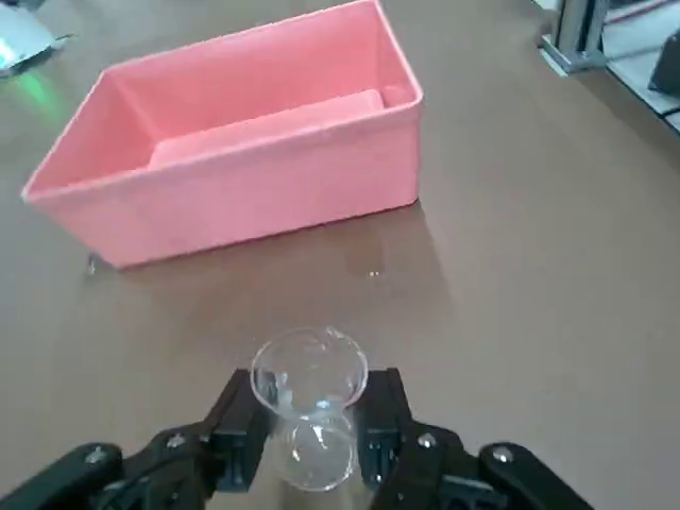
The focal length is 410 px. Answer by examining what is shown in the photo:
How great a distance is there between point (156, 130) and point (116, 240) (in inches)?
8.85

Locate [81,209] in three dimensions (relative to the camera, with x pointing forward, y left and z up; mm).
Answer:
(328, 211, 40)

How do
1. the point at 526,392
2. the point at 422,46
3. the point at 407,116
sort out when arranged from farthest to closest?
the point at 422,46 → the point at 407,116 → the point at 526,392

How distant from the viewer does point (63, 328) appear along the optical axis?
0.36m

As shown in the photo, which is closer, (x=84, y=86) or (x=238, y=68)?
(x=238, y=68)

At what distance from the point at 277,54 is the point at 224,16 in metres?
0.49

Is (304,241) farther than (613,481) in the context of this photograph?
Yes

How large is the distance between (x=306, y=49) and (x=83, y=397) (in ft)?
1.36

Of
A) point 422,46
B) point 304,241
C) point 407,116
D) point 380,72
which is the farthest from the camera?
point 422,46

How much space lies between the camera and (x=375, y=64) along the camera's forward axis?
493 millimetres

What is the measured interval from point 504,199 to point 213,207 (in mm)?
250

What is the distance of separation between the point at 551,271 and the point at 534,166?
0.12 meters

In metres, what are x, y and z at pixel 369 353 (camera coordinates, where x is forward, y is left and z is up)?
(0.288, -0.018, -0.066)

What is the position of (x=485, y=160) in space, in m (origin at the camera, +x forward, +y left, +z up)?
(0.394, -0.136, 0.095)

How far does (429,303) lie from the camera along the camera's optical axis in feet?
1.00

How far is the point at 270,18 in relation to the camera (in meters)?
0.78

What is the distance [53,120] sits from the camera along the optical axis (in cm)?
66.9

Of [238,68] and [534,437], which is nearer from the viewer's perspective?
[534,437]

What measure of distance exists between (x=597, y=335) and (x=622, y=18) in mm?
481

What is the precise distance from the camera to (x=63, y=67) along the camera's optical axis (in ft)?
2.75

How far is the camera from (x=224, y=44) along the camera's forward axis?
1.517 ft

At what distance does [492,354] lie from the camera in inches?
10.62

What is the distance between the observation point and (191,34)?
2.666 ft
